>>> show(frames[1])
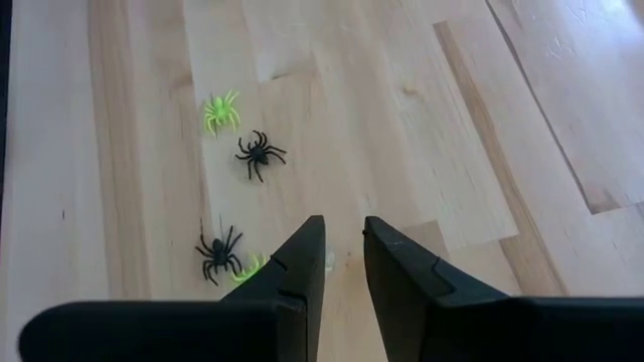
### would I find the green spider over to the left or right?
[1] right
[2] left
2

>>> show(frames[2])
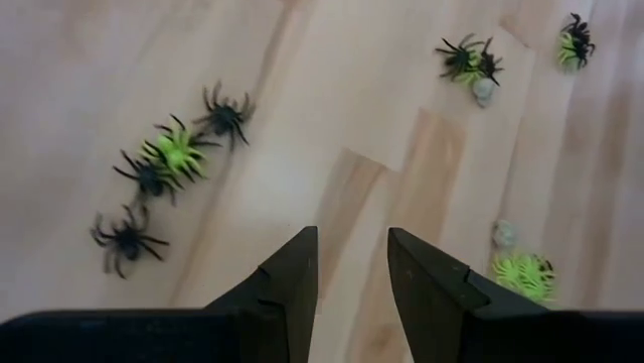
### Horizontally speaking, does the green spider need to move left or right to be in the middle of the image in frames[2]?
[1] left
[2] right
2

